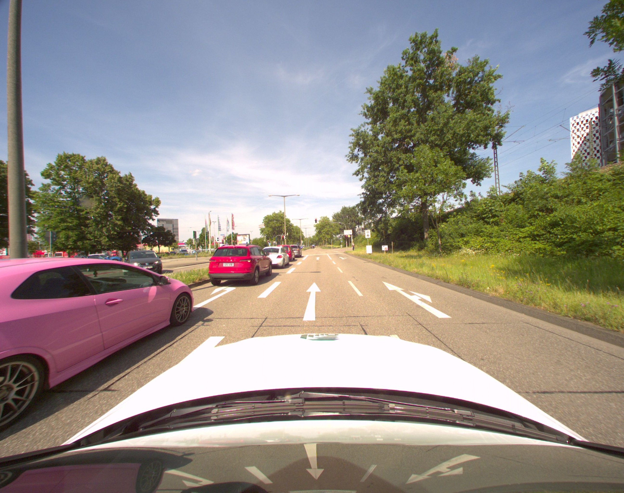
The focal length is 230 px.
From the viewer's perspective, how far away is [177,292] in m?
4.47

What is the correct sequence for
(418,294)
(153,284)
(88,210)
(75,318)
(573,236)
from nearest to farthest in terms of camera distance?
(75,318), (153,284), (418,294), (573,236), (88,210)

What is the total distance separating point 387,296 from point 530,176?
1839 cm

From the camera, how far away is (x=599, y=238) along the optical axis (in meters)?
9.38

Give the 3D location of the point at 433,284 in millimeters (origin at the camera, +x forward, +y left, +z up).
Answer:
(8588, -4298, -1417)

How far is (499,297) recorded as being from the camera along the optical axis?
18.7ft

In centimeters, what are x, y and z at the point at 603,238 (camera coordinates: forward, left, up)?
(870, -1069, 23)

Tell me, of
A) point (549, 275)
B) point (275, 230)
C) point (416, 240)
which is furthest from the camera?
point (275, 230)

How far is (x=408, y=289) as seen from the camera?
7.71 meters

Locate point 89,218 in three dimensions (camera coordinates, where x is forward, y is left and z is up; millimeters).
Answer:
(52706, 51276, 5810)

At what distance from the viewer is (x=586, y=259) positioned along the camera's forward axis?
8305 mm

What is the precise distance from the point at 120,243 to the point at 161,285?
6255 cm

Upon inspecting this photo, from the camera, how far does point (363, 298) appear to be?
21.7ft

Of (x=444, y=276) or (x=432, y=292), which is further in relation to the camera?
(x=444, y=276)

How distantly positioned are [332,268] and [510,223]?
11.3m

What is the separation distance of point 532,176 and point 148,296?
2379cm

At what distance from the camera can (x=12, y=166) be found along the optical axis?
4.46 meters

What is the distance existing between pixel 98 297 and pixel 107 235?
207ft

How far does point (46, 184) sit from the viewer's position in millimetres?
47395

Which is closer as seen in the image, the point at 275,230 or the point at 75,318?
the point at 75,318

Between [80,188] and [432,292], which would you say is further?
[80,188]

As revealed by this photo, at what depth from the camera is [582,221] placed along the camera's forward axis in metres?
9.60

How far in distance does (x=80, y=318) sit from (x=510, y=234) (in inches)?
725
